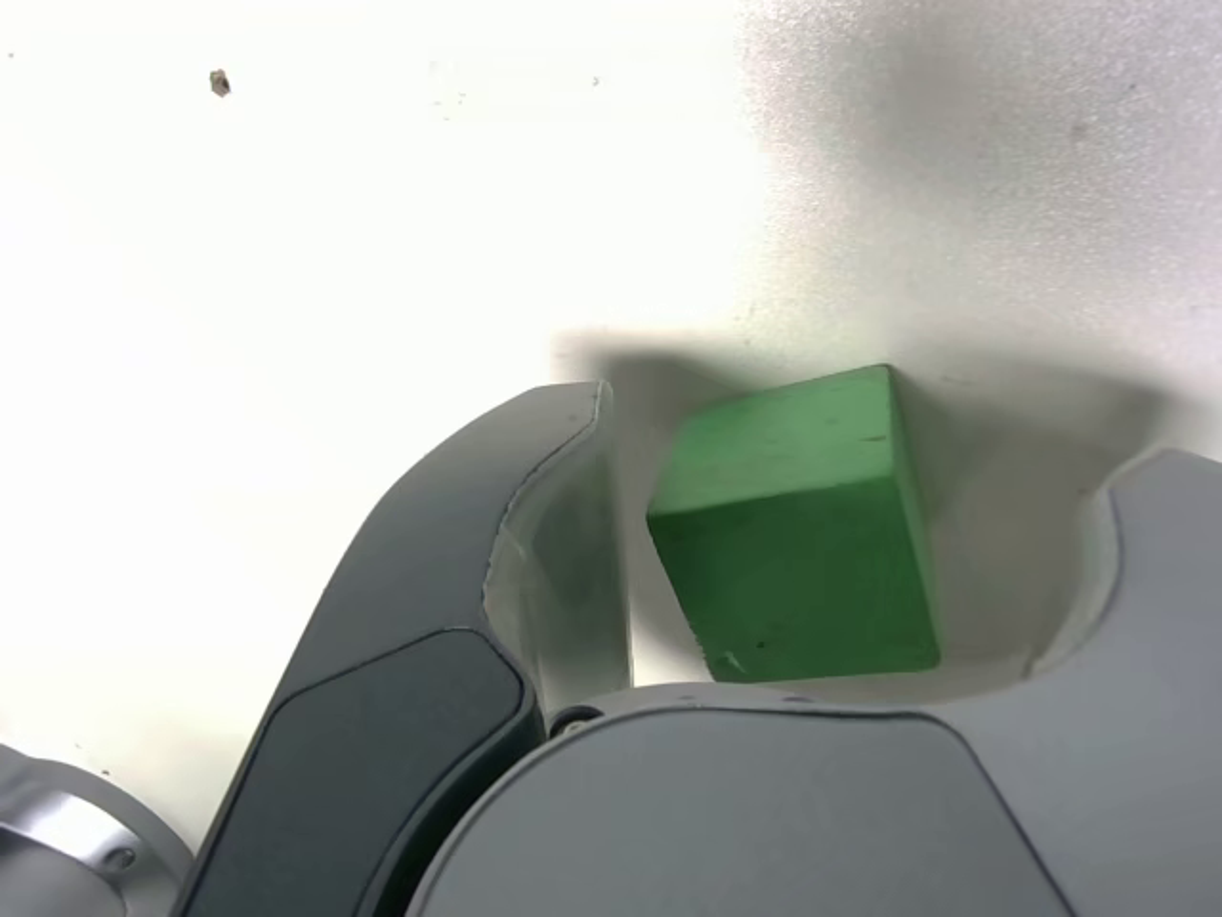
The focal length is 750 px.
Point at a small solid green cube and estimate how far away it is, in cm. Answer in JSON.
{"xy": [787, 526], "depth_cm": 11.7}
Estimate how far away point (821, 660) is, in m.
0.128
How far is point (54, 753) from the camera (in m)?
0.341
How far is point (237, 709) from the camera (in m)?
0.274
